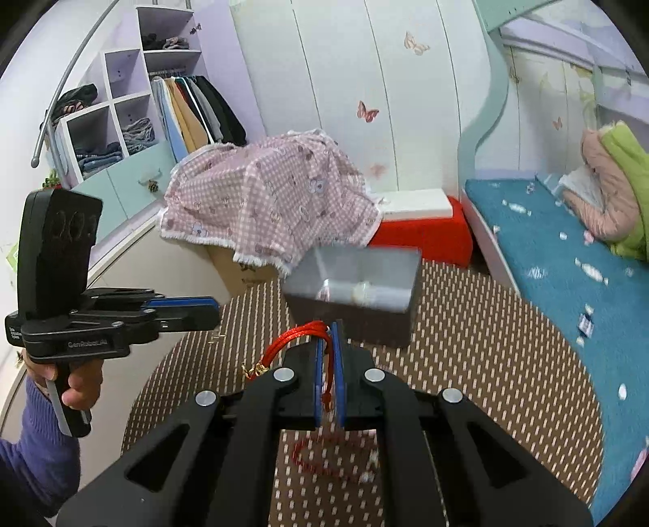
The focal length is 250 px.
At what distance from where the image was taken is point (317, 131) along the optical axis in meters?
1.17

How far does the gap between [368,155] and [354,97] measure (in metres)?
0.36

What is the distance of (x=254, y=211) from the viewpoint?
0.79 metres

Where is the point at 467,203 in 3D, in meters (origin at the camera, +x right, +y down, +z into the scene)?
(0.774, -0.331, 1.171)

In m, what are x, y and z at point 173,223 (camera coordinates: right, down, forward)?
(-0.610, -0.164, 0.876)

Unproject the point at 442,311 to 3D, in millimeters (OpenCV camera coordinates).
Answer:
(143, 57, 275)

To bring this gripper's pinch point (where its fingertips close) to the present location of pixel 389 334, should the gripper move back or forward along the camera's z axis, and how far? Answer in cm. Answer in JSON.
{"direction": "forward", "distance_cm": 11.0}

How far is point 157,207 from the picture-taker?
0.90 meters

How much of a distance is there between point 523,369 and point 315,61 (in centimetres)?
151.8

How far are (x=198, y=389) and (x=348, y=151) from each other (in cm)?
139.5

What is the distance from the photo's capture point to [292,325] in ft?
1.04

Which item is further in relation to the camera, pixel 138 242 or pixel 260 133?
pixel 260 133

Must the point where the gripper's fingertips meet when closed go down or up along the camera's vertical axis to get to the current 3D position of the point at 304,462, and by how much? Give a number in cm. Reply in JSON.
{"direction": "down", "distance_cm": 14.0}

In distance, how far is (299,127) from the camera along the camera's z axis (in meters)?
1.31

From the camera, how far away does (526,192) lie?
982mm

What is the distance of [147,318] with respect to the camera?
12.0cm

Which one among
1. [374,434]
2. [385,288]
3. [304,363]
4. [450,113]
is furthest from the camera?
[450,113]

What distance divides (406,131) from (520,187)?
2.404 ft

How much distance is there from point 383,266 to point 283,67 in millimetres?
1401

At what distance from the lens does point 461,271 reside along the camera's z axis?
318 millimetres

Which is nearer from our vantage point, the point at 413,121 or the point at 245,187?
the point at 245,187

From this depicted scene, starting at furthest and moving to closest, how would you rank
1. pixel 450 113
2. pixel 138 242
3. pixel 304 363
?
pixel 450 113 → pixel 138 242 → pixel 304 363

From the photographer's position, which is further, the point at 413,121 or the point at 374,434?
the point at 413,121

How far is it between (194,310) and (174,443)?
0.360 feet

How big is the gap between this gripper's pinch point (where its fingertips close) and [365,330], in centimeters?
13.3

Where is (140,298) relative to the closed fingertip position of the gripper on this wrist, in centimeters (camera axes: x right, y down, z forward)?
(-15.0, -0.9, 3.3)

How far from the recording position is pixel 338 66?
3.424 ft
